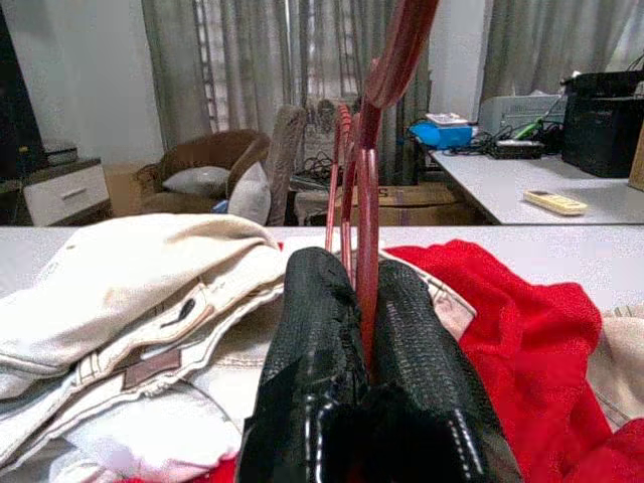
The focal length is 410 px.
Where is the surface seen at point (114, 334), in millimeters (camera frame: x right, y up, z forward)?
(-138, -64, 270)

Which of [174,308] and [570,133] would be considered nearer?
[174,308]

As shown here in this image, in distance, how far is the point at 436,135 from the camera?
4.537 ft

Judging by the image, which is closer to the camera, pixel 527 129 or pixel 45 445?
pixel 45 445

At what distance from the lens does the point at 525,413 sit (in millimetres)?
213

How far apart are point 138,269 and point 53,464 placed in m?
0.126

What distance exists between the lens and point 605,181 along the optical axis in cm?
92.7

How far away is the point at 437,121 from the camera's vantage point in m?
1.415

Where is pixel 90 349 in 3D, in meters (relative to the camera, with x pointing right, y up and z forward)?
(-0.148, -0.071, 0.260)

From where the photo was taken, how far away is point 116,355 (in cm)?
26.3

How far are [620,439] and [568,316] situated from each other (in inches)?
3.31

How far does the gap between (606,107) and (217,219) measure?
1.006 m

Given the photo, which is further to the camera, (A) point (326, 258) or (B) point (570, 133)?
(B) point (570, 133)

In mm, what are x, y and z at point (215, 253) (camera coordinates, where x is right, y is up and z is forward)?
(-82, -11, 316)

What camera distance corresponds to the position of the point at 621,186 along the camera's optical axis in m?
0.889

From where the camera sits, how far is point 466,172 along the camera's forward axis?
108.0 cm

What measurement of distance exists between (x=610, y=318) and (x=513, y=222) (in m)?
0.460

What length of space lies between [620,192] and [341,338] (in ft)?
3.330

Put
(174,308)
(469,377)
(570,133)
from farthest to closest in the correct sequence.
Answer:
(570,133) > (174,308) > (469,377)

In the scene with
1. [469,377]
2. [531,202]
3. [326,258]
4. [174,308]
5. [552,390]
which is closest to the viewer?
[469,377]

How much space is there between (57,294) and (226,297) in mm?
111

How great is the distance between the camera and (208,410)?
0.822 feet

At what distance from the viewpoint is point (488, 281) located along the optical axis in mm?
287
